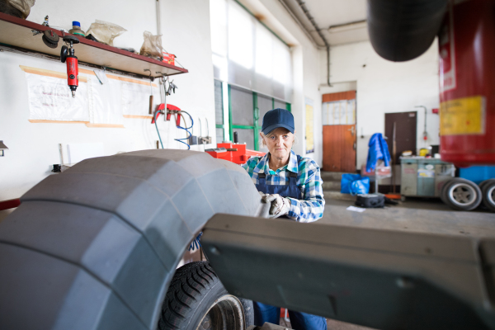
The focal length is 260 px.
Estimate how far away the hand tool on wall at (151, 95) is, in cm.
204.5
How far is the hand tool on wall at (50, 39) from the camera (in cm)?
116.5
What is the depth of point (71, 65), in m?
1.263
